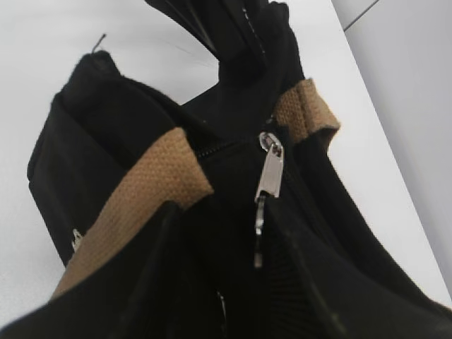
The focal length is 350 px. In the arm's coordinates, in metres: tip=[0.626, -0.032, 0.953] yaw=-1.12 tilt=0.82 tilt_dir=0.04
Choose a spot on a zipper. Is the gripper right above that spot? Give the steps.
Zipper: at (233, 145)
Where the gripper would land: (224, 229)
Gap right in the image ≈ -0.001 m
Gap up in the image ≈ 0.027 m
Image right, in the arm's axes = (cos(yaw), sin(yaw)) = (cos(-1.12), sin(-1.12)) = (0.436, -0.900)
Image up, in the arm's axes = (-sin(yaw), cos(yaw)) = (0.900, 0.436)
Move = gap right × image right + gap up × image up = -0.001 × (0.436, -0.900) + 0.027 × (0.900, 0.436) = (0.024, 0.013) m
Target = tip + move = (0.626, -0.032) + (0.024, 0.013) = (0.650, -0.019) m
Length of the move = √(0.024² + 0.013²) = 0.027 m
Lined up (within 0.02 m)? 0.027 ≥ 0.02, so no
